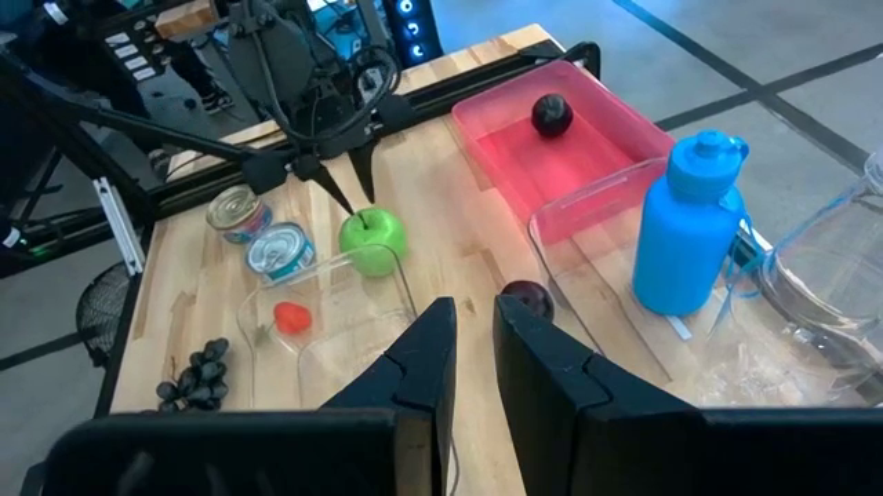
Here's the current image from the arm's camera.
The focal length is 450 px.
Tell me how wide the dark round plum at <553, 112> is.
5.3 centimetres
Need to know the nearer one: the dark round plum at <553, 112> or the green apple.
the green apple
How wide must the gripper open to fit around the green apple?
7.6 centimetres
